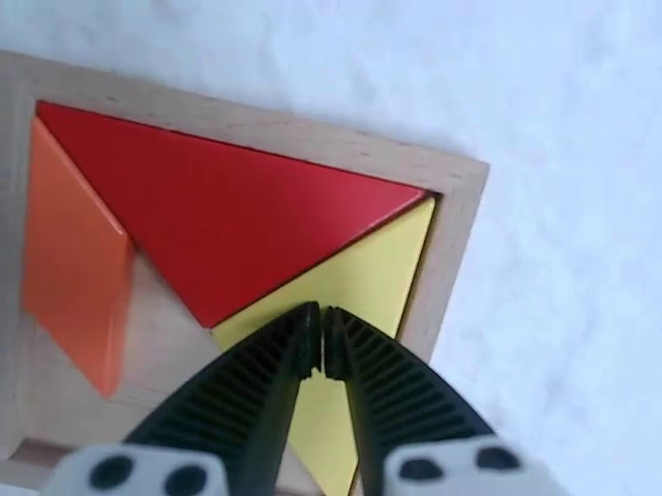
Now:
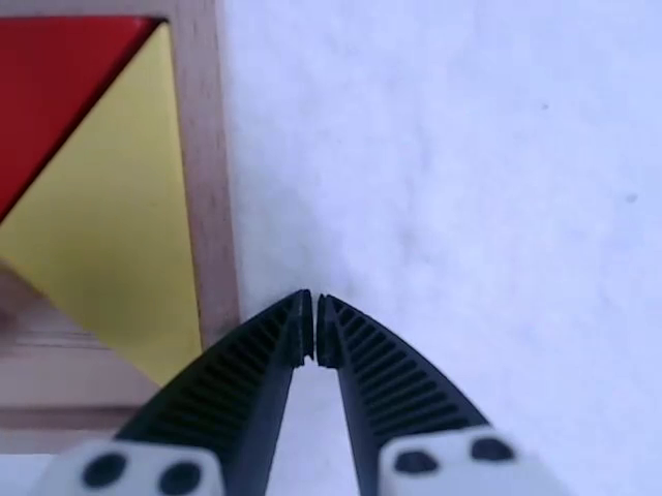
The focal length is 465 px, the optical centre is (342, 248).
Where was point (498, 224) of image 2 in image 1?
[629, 388]
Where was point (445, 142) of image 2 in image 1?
[609, 318]
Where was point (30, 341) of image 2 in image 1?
hidden
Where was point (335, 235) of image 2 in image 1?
[499, 371]
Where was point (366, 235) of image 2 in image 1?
[524, 376]
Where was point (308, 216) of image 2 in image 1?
[483, 352]
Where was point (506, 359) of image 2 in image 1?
out of view
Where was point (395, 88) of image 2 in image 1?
[584, 271]
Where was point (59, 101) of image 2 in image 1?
[337, 235]
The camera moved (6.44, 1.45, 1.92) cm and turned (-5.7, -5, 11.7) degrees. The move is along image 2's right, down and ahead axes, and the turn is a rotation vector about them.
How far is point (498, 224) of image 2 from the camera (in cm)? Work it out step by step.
In image 1: (629, 388)
Lens distortion: small
With the camera's turn undone = (629, 388) rotated by (5.7, 5, -11.7) degrees = (701, 279)
Shift in x = 701 - 498 = 203 px
Pixels from centre = 701 - 342 = 359 px
Depth = (focal length * move right - pixels from centre * move ahead) / shift = (465 * 6.44 - 359 * 1.92) / 203 = (2994.6 - 689.28) / 203 = 2305.32 / 203 = 11.4 cm
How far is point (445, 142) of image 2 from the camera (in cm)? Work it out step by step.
In image 1: (609, 318)
Lens distortion: small
With the camera's turn undone = (609, 318) rotated by (5.7, 5, -11.7) degrees = (669, 212)
Shift in x = 669 - 445 = 224 px
Pixels from centre = 669 - 342 = 327 px
Depth = (focal length * move right - pixels from centre * move ahead) / shift = (465 * 6.44 - 327 * 1.92) / 224 = (2994.6 - 627.84) / 224 = 2366.76 / 224 = 10.6 cm
